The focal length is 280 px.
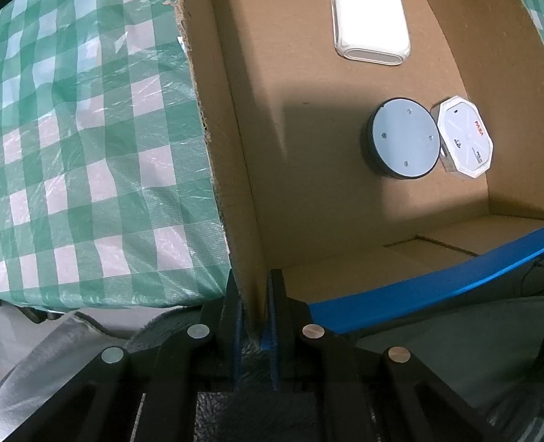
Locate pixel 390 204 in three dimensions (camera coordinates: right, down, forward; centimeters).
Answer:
(9.3, -1.2, 20.6)

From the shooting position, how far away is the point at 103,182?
209 mm

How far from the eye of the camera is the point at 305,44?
195 mm

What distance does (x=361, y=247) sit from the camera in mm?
208

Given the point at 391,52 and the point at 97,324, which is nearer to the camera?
the point at 391,52

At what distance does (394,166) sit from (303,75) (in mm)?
99

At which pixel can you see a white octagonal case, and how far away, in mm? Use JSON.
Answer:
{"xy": [466, 137], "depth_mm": 182}

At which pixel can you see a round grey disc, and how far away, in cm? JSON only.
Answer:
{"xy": [404, 137], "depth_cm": 17.5}

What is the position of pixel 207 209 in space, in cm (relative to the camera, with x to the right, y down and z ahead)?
(-5.0, -0.9, 21.4)

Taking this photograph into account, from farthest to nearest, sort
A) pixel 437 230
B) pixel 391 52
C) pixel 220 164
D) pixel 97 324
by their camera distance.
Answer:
pixel 97 324
pixel 437 230
pixel 391 52
pixel 220 164

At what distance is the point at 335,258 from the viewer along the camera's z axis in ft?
0.67

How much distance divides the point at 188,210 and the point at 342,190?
0.391 ft

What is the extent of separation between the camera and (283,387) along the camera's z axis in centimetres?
6.6

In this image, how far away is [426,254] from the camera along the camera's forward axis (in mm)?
157

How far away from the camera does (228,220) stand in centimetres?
10.2

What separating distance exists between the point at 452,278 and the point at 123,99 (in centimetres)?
26.9

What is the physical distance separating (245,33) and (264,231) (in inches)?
6.44

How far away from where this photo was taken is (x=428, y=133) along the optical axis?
0.573ft

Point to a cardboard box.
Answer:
[210,79]

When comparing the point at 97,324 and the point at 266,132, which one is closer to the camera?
the point at 266,132
